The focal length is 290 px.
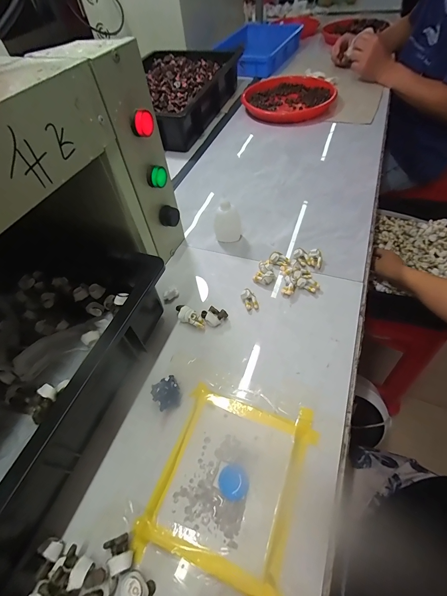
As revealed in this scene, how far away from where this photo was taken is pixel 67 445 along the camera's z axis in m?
0.337

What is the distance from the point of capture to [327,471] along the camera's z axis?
292 mm

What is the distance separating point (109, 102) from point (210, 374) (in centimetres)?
32.6

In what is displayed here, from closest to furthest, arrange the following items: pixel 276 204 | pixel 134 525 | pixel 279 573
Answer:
pixel 279 573, pixel 134 525, pixel 276 204

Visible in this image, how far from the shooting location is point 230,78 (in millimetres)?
914

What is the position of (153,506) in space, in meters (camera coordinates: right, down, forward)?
(-0.070, 0.208, 0.286)

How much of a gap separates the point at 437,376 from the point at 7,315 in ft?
4.213

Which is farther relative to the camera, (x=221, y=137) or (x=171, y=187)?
(x=221, y=137)

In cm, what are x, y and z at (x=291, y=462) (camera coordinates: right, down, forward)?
(7.2, 17.2, 29.9)

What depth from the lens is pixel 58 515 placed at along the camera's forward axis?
0.300 metres

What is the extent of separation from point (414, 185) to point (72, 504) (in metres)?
1.288

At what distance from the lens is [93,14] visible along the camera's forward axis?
0.953m

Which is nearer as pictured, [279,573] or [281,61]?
[279,573]

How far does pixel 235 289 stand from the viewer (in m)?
0.446

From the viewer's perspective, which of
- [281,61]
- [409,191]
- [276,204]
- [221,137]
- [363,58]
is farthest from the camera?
[281,61]

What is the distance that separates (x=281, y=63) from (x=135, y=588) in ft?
4.965

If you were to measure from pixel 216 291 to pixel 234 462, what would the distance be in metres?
0.234

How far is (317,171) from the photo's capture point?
0.610 metres

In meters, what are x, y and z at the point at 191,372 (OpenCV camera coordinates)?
(-0.041, 0.095, 0.366)

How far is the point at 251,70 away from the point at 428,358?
107.6 centimetres

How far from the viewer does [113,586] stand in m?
0.248

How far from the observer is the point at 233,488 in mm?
289

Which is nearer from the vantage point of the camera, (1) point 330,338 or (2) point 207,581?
(2) point 207,581
